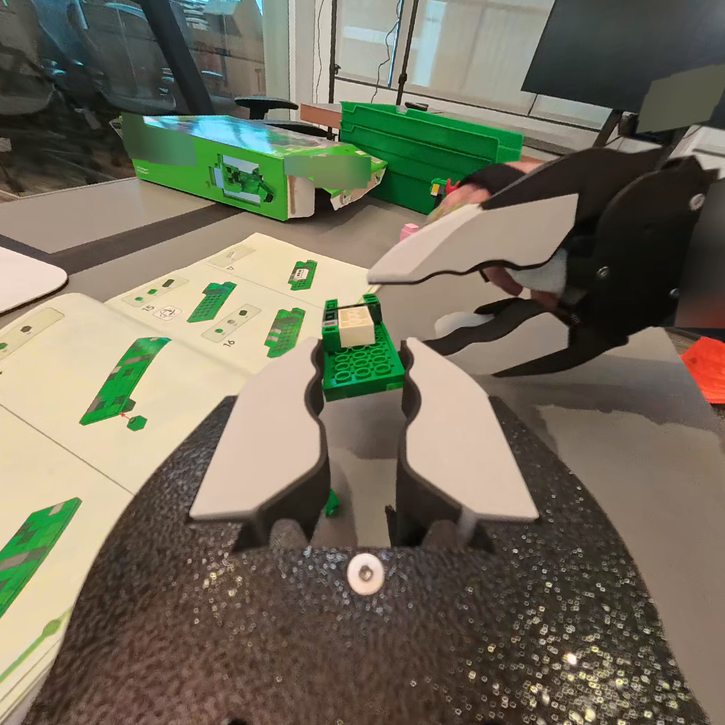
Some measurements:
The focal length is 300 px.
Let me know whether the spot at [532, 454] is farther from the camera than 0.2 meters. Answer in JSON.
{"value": false}
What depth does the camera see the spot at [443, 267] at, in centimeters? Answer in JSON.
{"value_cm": 13.4}
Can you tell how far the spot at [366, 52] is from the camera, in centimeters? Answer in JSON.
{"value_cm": 334.4}
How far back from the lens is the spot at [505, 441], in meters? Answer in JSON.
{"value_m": 0.079}
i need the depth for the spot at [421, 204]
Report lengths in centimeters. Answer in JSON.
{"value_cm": 54.7}
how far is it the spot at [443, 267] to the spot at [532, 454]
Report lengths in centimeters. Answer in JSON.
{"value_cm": 8.8}
